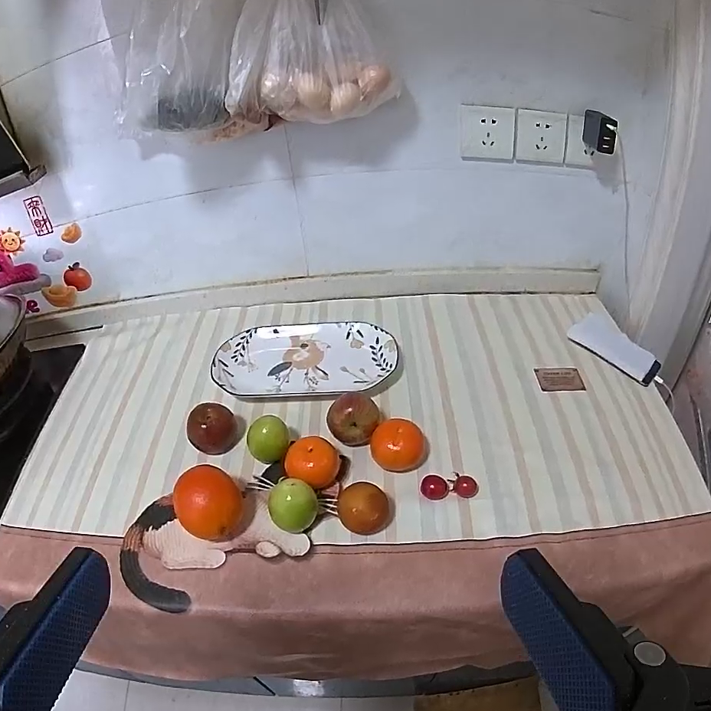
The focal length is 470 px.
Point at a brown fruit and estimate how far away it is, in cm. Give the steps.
Pixel: (352, 419)
Opposite edges: (339, 440), (366, 395)
Size in pixels = √((366 − 339)² + (440 − 395)²) = 52 px
Physical size ≈ 6.4 cm
Depth = focal length × physical size / size in pixels = 470 × 6.4 / 52 = 57.8 cm
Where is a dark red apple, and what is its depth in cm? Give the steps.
Pixel: (212, 423)
Opposite edges: (186, 428), (236, 428)
Size in pixels = 236 − 186 = 50 px
Physical size ≈ 6.5 cm
Depth = focal length × physical size / size in pixels = 470 × 6.5 / 50 = 61.1 cm
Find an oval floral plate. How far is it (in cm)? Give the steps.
Pixel: (331, 357)
Opposite edges: (212, 365), (398, 354)
Size in pixels = √((398 − 212)² + (365 − 354)²) = 186 px
Physical size ≈ 28.1 cm
Depth = focal length × physical size / size in pixels = 470 × 28.1 / 186 = 71.0 cm
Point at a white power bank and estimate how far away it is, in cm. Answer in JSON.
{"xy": [595, 329], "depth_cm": 67.4}
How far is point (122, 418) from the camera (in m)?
0.69
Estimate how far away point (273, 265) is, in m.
0.80
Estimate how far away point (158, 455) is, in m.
0.63
